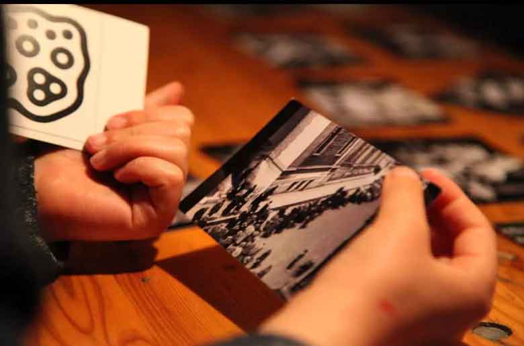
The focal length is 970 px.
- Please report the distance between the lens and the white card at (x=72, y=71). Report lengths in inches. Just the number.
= 18.5
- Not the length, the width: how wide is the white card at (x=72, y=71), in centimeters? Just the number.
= 7.1
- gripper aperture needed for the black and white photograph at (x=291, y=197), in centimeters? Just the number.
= 7.6
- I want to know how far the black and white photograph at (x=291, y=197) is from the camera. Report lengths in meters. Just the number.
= 0.416
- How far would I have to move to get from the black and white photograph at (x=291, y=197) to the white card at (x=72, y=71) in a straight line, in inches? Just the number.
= 5.2
